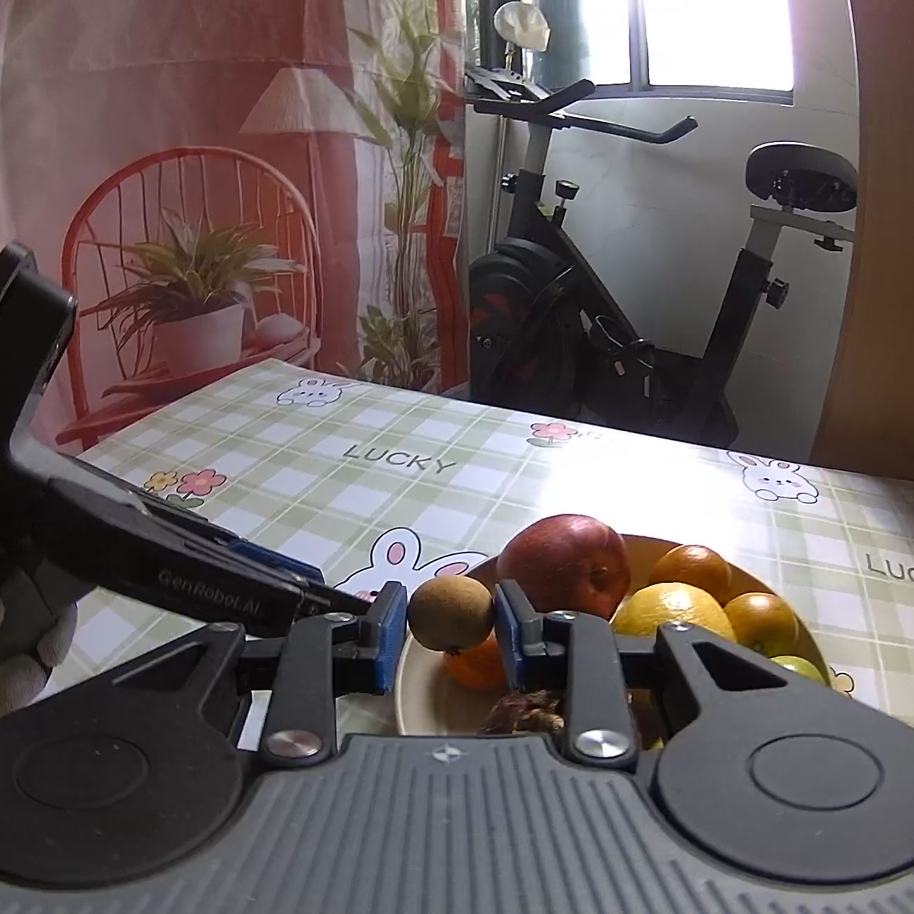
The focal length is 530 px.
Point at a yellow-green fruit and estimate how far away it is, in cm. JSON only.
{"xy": [448, 610], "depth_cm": 13.0}
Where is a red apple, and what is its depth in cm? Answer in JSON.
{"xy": [565, 560], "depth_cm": 21.9}
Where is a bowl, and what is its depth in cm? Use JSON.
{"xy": [433, 706], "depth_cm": 20.9}
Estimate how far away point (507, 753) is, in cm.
5.6
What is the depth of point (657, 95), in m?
1.039
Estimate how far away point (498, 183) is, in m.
1.449
